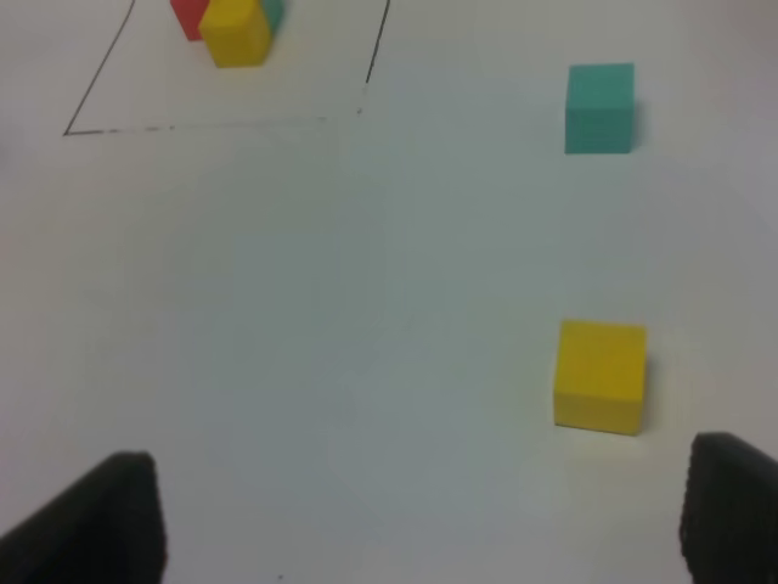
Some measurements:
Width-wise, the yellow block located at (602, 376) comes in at 4 cm.
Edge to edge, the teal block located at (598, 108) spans 4 cm.
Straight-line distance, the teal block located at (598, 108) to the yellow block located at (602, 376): 18 cm.
